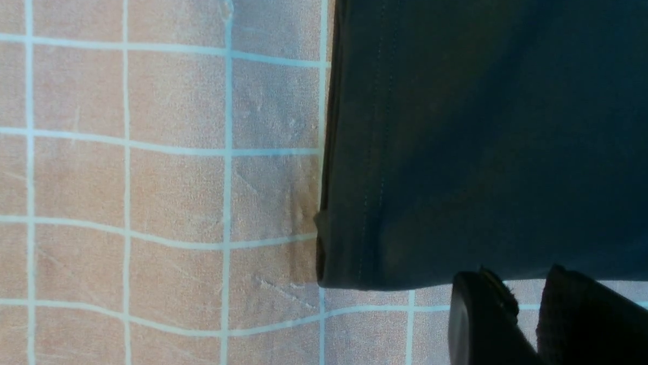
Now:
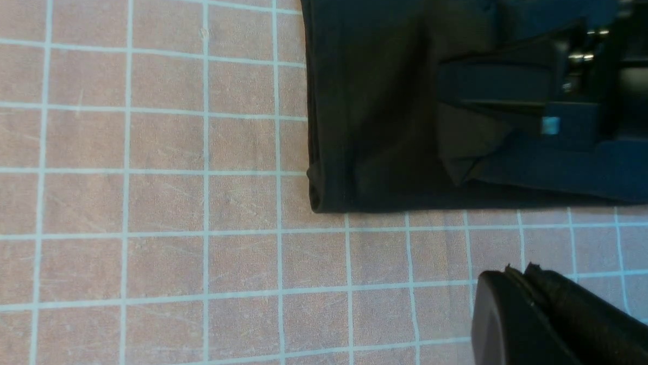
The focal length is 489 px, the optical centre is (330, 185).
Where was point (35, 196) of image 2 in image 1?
[19, 254]
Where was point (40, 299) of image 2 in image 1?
out of view
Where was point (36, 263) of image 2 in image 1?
[30, 334]
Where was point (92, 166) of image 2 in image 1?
[86, 216]
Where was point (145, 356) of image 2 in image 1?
out of view
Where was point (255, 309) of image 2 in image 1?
out of view
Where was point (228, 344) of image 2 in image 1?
out of view
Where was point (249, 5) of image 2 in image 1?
out of view
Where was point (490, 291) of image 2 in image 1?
on the gripper
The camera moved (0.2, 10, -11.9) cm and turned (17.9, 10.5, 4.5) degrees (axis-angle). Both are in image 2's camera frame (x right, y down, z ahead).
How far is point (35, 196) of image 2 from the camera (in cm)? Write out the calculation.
In image 1: (19, 254)
Lens distortion: small
With the camera's turn undone = (19, 254) rotated by (-17.9, -10.5, -4.5) degrees = (-162, 487)
Parallax in y = 487 - 196 = 291 px
Pixels from centre = 487 - 185 = 302 px
Depth = (focal length * move down - pixels from centre * move ahead) / parallax = (489 * 10 - 302 * (-11.9)) / 291 = (4890 - (-3593.8)) / 291 = 8483.8 / 291 = 29.2 cm
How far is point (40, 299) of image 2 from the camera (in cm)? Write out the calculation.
In image 1: out of view, so can't triangulate
Depth ≈ 28.4 cm
